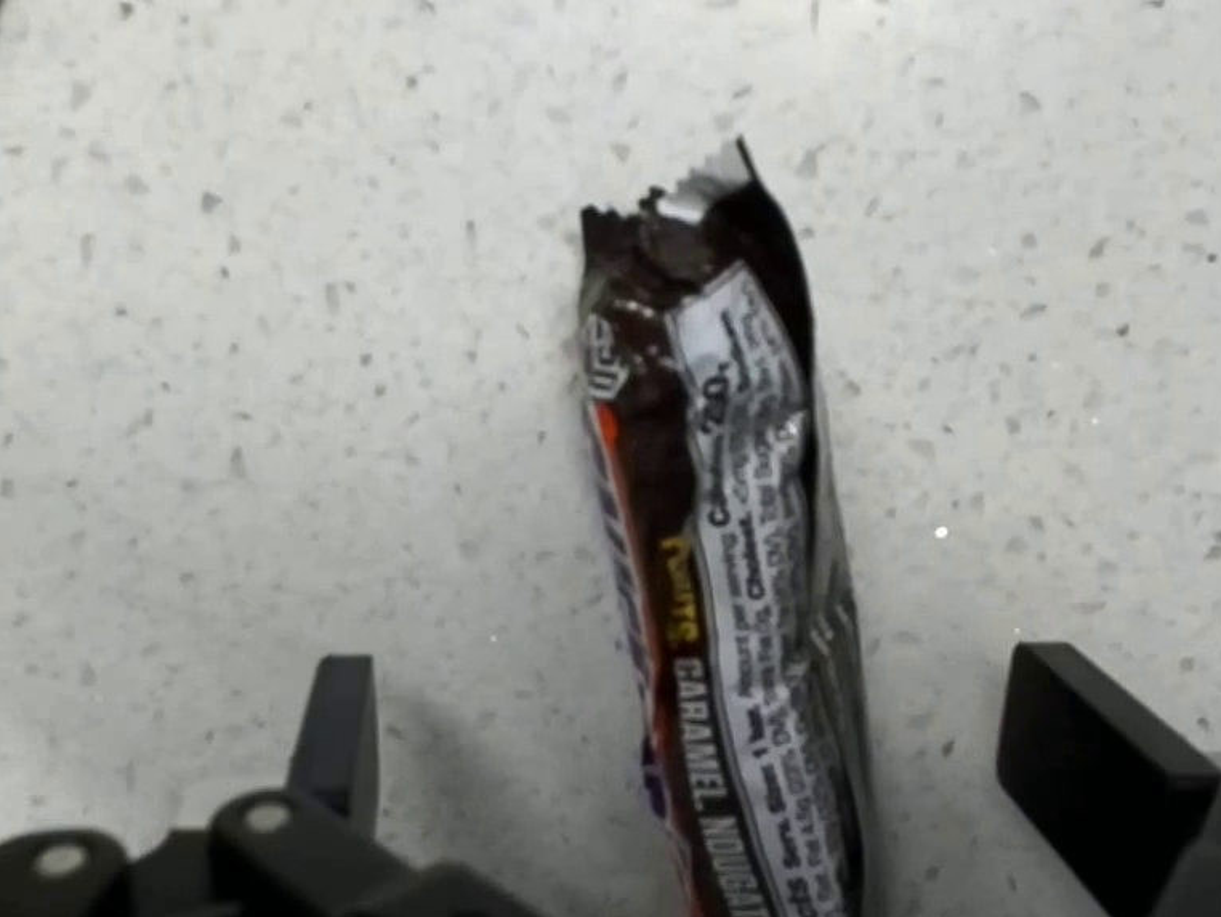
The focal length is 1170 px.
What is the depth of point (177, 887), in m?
0.112
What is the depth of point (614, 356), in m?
0.144
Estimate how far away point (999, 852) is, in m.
0.182
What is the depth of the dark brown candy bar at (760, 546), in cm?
14.8
